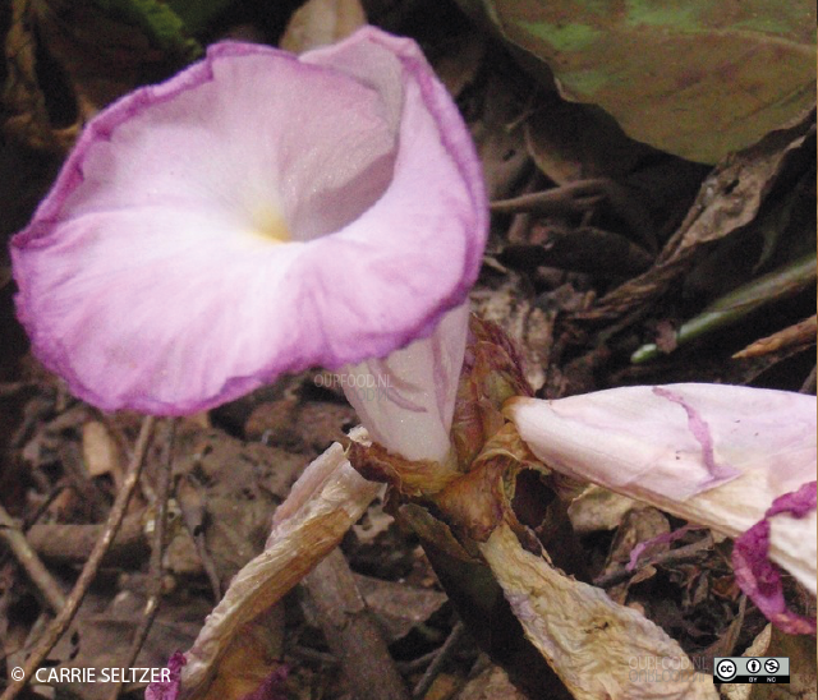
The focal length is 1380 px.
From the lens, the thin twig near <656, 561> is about 0.15 m away.
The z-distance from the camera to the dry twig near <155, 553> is 0.17 m.
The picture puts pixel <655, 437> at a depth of 0.12 m.
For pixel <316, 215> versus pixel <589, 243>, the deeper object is pixel <589, 243>.
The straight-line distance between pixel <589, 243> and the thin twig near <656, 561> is 0.05 m.
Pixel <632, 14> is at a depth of 0.17 m.
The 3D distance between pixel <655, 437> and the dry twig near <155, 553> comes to 0.08 m.
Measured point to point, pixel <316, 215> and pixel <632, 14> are 0.07 m apart.
